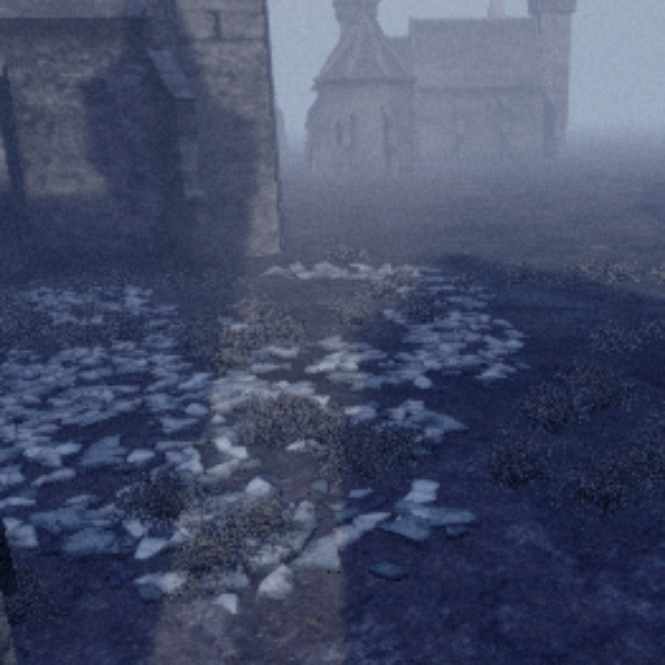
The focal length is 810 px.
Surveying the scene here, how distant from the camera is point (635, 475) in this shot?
912cm

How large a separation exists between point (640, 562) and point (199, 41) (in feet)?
73.4

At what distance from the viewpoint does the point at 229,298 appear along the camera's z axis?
68.3 ft

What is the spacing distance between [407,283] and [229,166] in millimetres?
8704

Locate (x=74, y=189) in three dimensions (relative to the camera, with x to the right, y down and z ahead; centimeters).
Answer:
(-718, -398, 2444)

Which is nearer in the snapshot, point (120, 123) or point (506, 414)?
point (506, 414)

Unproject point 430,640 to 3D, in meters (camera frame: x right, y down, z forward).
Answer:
(0.83, 2.59, 6.58)

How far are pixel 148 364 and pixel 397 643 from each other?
383 inches

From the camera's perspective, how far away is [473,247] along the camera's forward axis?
2732 cm

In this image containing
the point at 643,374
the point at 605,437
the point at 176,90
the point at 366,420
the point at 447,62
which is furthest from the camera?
the point at 447,62

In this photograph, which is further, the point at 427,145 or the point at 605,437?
the point at 427,145

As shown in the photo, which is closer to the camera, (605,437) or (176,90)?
(605,437)

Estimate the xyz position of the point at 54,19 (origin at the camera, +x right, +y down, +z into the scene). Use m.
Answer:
(-7.11, -8.11, 22.88)

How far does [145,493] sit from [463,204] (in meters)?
34.4

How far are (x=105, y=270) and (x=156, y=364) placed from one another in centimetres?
1083

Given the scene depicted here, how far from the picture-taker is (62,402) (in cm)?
1312

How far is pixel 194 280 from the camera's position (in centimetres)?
2237

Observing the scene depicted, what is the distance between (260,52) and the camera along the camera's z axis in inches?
1017

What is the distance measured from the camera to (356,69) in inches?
2540

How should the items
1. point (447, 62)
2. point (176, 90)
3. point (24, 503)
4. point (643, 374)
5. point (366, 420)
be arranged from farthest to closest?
point (447, 62) > point (176, 90) > point (643, 374) > point (366, 420) > point (24, 503)

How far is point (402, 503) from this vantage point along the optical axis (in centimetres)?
889

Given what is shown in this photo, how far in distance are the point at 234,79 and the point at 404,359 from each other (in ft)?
48.4

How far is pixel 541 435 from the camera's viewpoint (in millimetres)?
10812
